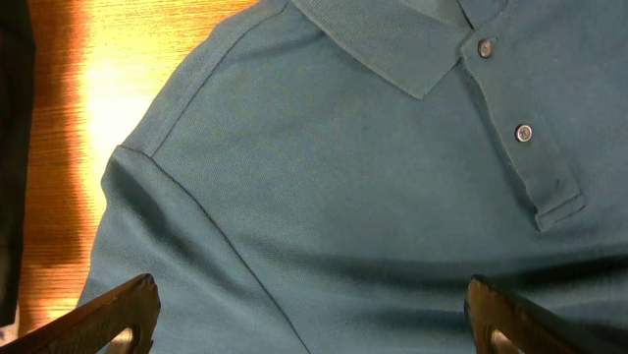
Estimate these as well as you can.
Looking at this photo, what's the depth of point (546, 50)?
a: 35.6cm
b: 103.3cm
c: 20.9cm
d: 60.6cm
c: 20.9cm

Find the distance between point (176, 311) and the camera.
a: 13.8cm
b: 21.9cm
b: 21.9cm

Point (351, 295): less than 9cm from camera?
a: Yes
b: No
b: No

